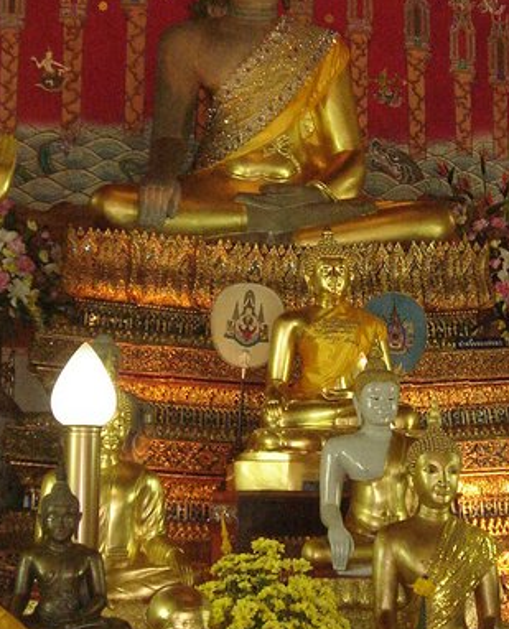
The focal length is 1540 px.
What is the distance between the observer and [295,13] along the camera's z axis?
24.5ft

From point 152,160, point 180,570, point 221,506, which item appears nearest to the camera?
point 180,570

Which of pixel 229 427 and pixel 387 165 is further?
pixel 387 165

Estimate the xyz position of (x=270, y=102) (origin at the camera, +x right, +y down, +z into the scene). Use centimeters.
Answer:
(7, -92, 671)

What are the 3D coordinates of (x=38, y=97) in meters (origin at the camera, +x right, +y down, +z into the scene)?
(-1.01, -1.01, 7.22)

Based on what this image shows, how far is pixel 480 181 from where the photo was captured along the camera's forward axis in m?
7.56

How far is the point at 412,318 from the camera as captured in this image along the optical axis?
5.84m

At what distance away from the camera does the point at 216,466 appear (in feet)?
19.1

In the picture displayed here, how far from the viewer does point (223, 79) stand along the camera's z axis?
267 inches

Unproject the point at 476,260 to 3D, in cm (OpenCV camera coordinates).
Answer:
(91, -22, 627)

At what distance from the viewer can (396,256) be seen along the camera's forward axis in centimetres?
618

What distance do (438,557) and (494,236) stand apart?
2629 mm

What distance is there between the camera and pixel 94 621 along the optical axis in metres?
3.70

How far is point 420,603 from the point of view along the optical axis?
12.7 feet

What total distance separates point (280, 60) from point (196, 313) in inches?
53.3

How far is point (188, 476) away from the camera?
5.82 meters

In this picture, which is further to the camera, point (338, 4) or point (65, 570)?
point (338, 4)

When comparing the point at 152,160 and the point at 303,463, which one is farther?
the point at 152,160

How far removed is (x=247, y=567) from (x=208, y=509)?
1.96 m

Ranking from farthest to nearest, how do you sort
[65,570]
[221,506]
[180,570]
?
[221,506] → [180,570] → [65,570]

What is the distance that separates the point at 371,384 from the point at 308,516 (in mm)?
605

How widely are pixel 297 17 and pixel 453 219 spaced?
1.40 m

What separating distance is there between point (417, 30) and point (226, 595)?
14.7 ft
